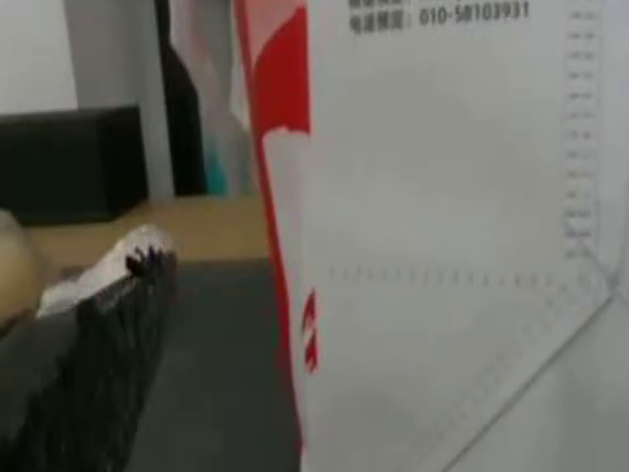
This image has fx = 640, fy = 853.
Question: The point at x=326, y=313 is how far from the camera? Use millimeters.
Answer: 223

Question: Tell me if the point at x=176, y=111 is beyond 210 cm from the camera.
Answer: No.

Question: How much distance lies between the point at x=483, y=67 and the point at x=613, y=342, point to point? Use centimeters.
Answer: 7.5

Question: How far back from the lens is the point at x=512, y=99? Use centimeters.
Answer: 18.9

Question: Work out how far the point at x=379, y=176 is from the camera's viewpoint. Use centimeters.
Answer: 20.8

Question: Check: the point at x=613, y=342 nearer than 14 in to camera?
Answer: Yes.

